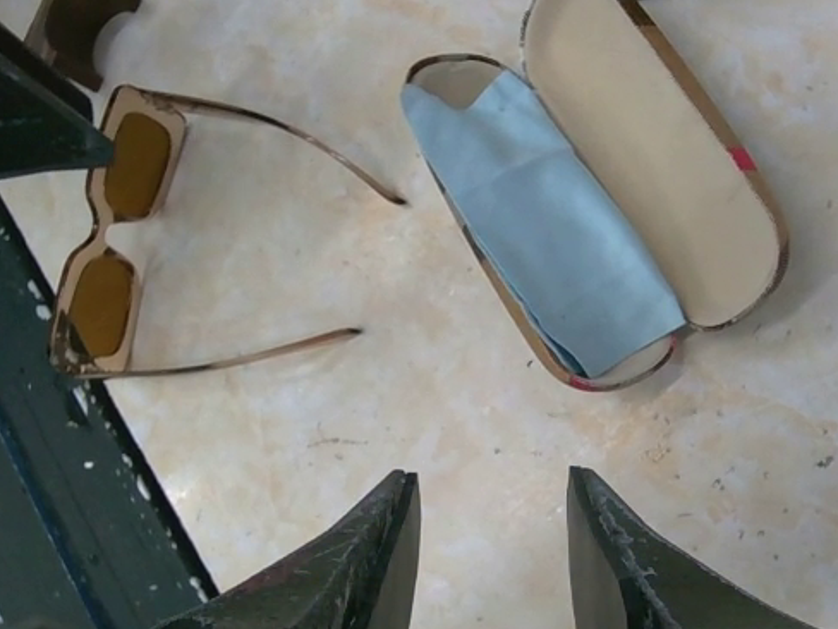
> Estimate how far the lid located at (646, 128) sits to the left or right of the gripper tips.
5.9 cm right
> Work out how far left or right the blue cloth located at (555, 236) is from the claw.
2.1 cm right
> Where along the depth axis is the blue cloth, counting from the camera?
28.6 cm
